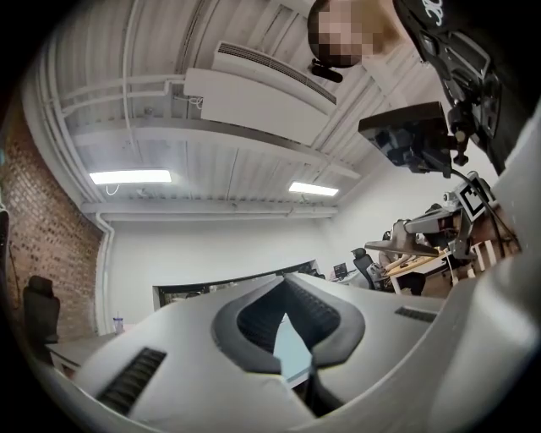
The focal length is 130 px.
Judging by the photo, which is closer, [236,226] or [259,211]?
[259,211]

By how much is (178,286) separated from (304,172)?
320.3 centimetres

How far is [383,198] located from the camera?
2.29 metres

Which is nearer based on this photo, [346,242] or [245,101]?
[245,101]

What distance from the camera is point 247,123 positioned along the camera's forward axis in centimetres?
117.2

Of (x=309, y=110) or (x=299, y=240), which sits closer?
(x=309, y=110)

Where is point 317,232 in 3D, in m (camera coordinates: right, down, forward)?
(1.274, 0.542, 3.667)

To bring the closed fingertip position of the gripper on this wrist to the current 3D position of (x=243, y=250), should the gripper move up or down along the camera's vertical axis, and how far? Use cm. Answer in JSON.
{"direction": "down", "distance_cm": 69.3}

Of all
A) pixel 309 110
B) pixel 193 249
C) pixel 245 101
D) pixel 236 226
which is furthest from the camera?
pixel 236 226

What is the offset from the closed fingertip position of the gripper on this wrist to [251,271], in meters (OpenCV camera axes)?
(-0.467, 1.086, 2.286)

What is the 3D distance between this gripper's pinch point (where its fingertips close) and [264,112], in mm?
1507

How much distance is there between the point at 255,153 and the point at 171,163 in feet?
4.30

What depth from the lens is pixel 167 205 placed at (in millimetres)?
1673

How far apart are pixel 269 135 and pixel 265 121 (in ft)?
1.31

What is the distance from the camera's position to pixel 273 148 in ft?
5.06

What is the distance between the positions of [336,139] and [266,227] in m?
2.37

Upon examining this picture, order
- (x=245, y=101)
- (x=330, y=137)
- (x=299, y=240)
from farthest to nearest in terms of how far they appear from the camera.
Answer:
(x=299, y=240)
(x=330, y=137)
(x=245, y=101)

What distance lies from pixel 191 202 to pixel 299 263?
8.568 ft

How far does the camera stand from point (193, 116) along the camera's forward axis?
1.12m

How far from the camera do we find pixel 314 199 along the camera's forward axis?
330.2 cm

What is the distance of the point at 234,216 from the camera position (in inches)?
90.33

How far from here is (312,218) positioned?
12.819 ft

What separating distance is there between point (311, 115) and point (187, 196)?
246.2 cm

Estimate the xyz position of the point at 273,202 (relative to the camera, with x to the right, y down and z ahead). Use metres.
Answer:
(-0.026, -0.305, 3.141)

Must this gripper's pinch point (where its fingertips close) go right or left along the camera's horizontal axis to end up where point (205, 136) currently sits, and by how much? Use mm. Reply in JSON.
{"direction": "left", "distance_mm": 753}

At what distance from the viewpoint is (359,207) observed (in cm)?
278.2

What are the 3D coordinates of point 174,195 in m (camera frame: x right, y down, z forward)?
(-1.906, -0.364, 2.059)
